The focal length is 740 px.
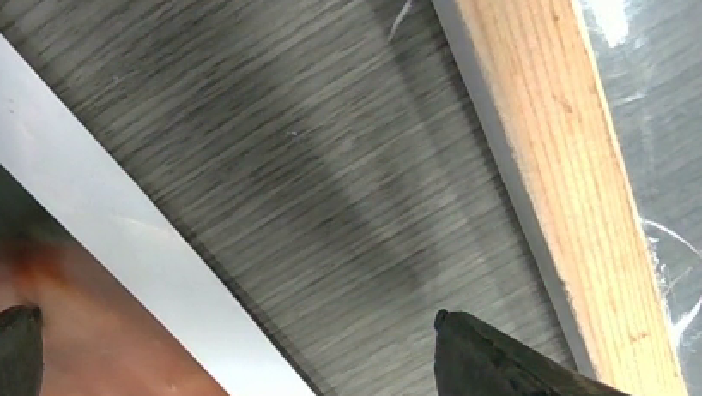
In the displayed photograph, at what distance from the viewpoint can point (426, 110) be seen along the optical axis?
5.37 inches

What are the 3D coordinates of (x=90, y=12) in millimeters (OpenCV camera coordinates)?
(-42, -30, 115)

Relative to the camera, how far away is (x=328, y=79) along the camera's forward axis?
13.0 centimetres

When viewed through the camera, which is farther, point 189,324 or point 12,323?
point 189,324

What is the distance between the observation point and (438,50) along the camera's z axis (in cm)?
13.1

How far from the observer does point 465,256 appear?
15.6 cm

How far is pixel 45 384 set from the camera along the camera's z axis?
0.151 m

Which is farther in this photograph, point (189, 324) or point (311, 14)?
point (189, 324)

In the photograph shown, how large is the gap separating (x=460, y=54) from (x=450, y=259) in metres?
0.047

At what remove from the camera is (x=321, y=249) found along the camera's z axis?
0.486 feet

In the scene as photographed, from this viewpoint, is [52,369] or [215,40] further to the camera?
[52,369]

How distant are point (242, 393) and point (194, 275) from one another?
3.5 cm

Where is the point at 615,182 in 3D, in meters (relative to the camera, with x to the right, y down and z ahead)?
(0.044, -0.002, 0.132)

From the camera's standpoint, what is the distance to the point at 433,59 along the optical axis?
132 mm

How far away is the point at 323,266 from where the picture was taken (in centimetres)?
15.1

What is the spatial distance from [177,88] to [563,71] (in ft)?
0.204

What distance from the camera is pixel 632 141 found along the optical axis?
0.149 meters

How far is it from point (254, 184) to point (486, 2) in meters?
0.051

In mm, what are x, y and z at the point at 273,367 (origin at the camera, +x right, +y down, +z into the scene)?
(-17, 37, 160)

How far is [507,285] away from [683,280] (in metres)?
0.040

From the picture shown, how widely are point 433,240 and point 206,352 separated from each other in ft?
0.173
